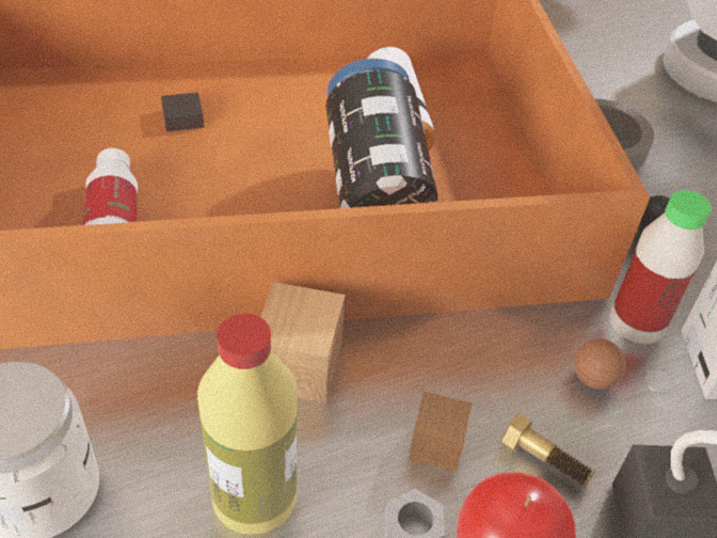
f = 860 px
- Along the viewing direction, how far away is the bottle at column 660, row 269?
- 0.667 meters
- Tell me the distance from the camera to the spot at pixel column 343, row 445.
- 0.645 meters
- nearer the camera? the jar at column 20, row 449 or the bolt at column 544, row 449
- the jar
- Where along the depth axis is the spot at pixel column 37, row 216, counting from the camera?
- 0.790 meters
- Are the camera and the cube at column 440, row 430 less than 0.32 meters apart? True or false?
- false
